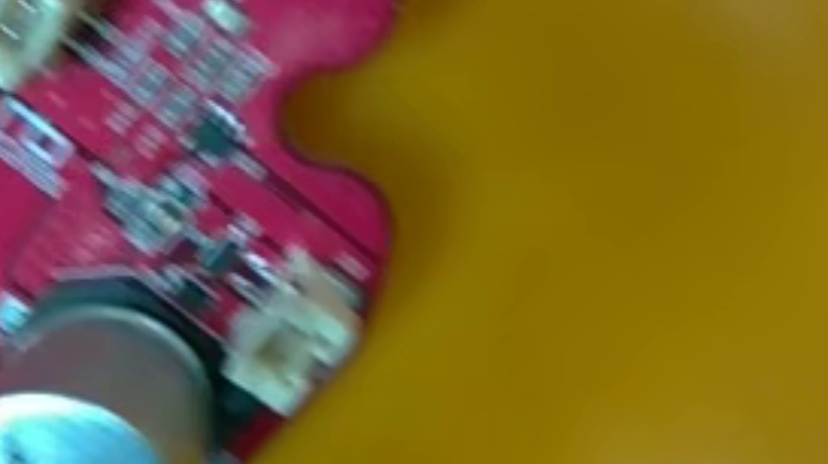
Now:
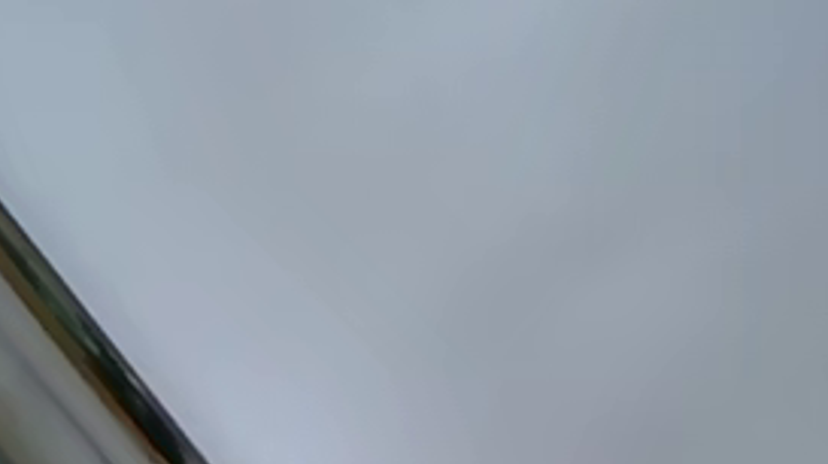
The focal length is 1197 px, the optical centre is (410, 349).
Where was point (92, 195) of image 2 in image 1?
out of view
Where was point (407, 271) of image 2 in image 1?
out of view
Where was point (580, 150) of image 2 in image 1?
out of view
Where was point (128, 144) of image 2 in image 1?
out of view
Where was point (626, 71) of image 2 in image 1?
out of view
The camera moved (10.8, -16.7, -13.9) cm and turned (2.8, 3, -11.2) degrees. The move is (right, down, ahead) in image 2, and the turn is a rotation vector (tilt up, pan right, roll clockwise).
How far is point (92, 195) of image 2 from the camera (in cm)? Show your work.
Same point in image 1: out of view, so can't triangulate
Depth ≈ 18.3 cm
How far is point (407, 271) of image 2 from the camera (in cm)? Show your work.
Same point in image 1: out of view, so can't triangulate
Depth ≈ 19.1 cm
